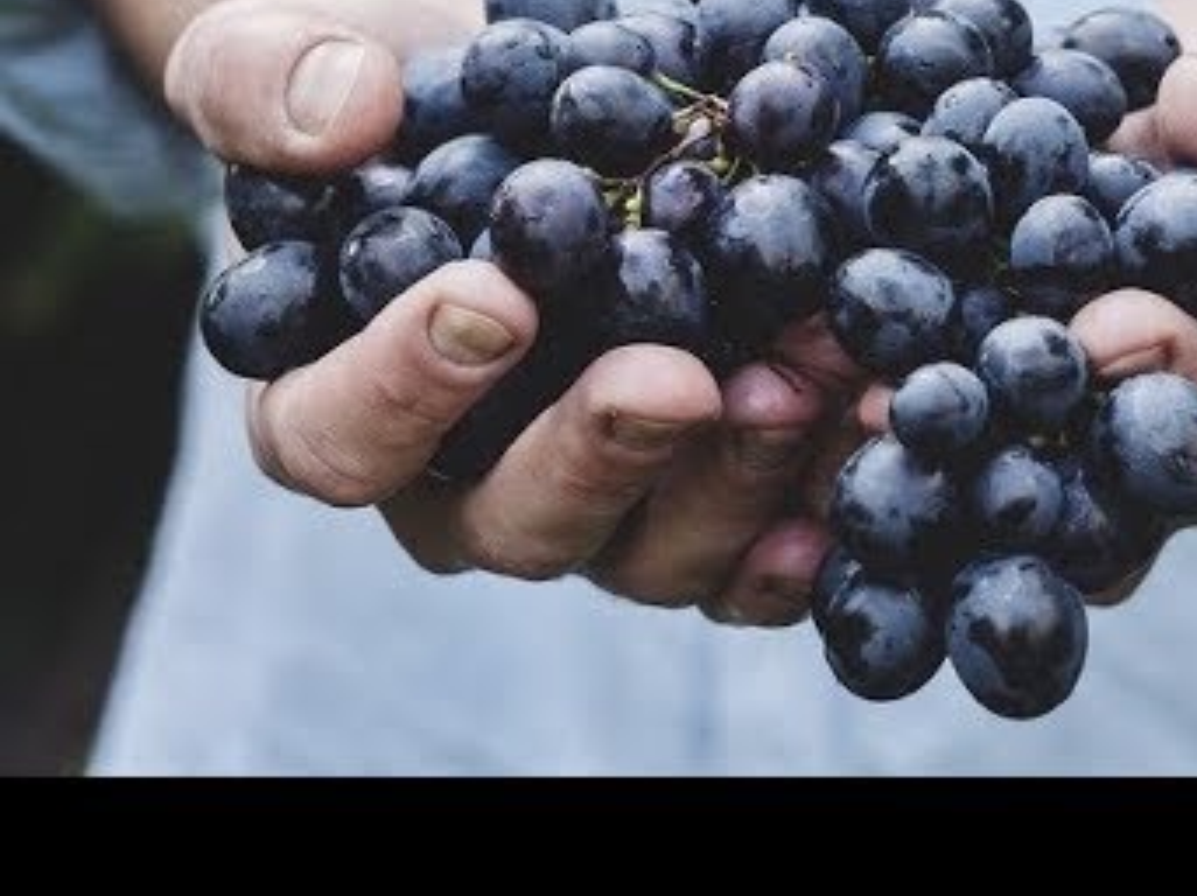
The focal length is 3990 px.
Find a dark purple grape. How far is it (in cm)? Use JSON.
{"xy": [1016, 635], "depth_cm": 64.9}
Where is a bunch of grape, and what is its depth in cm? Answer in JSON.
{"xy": [799, 222], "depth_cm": 67.4}
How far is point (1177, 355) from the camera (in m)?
0.670
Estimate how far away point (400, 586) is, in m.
0.897
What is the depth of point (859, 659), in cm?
66.5
